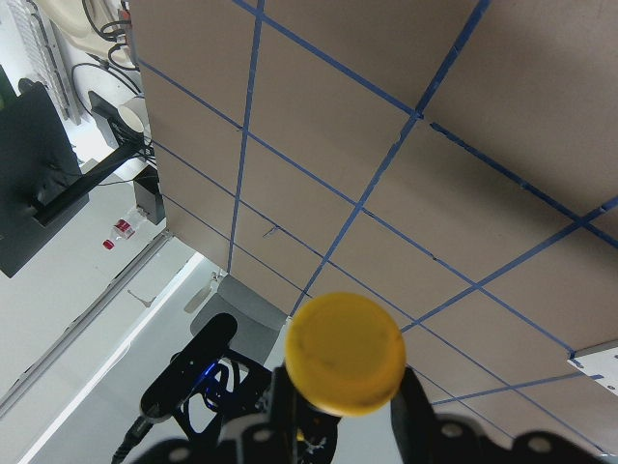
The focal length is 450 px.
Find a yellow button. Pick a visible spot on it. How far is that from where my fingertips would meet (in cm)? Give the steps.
Where the fingertips would meet: pixel (344, 395), depth ≈ 16.0 cm
Yellow button: pixel (344, 342), depth ≈ 14.7 cm
Forward = object depth - fingertip depth = 14.7 - 16.0 = -1.3 cm
Right of the fingertips ≈ -0.1 cm
Down from the fingertips ≈ -2.2 cm
Straight-line distance = √(forward² + right² + down²) = √((-1.3)² + (-0.1)² + (-2.2)²) = 2.6 cm
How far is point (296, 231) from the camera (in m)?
0.950
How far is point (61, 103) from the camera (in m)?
1.233
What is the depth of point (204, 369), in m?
0.287
